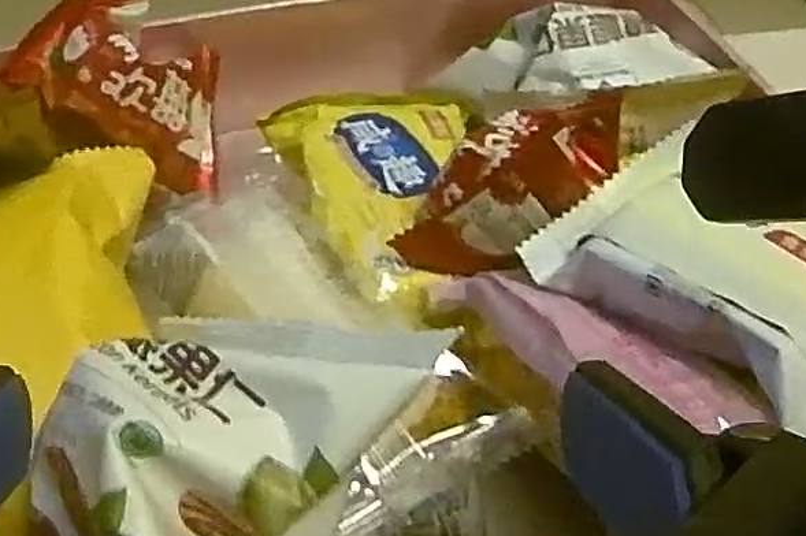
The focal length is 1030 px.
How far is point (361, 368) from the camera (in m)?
0.159
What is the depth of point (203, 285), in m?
0.238
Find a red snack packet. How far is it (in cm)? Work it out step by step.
Location: (88, 70)
Edge pixels: (51, 11), (213, 166)
Span in pixels = sqrt((213 - 51)^2 + (166 - 11)^2) = 224 px
Real span: about 6.2 cm
Distance = focal length * real span / span in pixels = 1030 * 6.2 / 224 = 28.5 cm
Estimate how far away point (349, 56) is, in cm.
31.9
